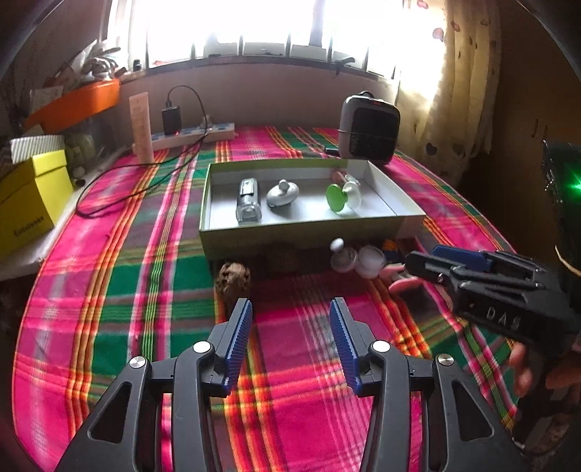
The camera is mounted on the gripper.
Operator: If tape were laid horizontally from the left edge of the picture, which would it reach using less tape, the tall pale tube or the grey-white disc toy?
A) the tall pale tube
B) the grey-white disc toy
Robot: A
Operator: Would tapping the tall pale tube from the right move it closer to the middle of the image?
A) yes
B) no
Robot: B
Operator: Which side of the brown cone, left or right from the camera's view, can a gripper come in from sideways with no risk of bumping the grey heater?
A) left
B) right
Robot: A
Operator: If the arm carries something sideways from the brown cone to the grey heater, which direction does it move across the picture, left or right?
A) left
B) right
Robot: B
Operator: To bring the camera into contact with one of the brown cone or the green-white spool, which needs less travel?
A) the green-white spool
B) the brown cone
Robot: B
